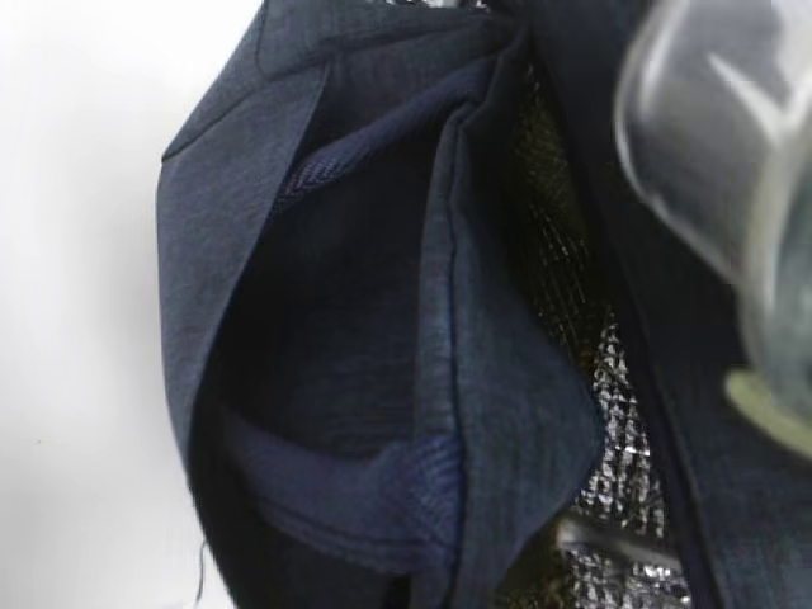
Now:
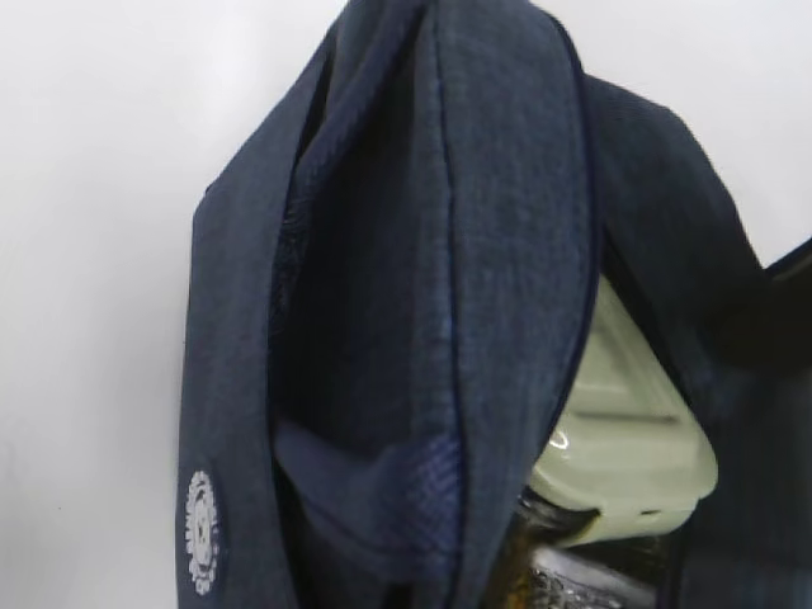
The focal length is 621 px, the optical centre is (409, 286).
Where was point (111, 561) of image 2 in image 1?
[141, 499]
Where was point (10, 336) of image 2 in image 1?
[3, 285]
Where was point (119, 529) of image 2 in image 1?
[145, 467]
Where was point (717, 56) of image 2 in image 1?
out of view
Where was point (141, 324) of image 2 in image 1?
[134, 258]
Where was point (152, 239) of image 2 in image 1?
[131, 165]
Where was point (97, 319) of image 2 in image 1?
[87, 258]
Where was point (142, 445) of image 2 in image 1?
[155, 383]
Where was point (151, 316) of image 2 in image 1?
[143, 249]
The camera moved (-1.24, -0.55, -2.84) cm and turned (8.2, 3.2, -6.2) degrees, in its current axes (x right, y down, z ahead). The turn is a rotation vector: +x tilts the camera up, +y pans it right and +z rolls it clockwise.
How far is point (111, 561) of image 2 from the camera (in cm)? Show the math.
Same point in image 1: (141, 499)
Lens distortion: small
With the camera's turn undone = (141, 499) rotated by (-8.2, -3.2, 6.2) degrees = (52, 576)
Shift in x = 52 - 111 = -59 px
Pixels from centre = 52 - 409 = -357 px
Depth = (focal length * move right - pixels from centre * move ahead) / shift = (621 * (-1.24) - (-357) * (-2.84)) / (-59) = (-770.04 - 1013.88) / (-59) = -1783.92 / (-59) = 30.2 cm
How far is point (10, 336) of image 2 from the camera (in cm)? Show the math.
Same point in image 1: (3, 285)
Lens distortion: small
With the camera's turn undone = (3, 285) rotated by (-8.2, -3.2, 6.2) degrees = (-53, 328)
Shift in x = -53 - 10 = -63 px
Pixels from centre = -53 - 409 = -462 px
Depth = (focal length * move right - pixels from centre * move ahead) / shift = (621 * (-1.24) - (-462) * (-2.84)) / (-63) = (-770.04 - 1312.08) / (-63) = -2082.12 / (-63) = 33.0 cm
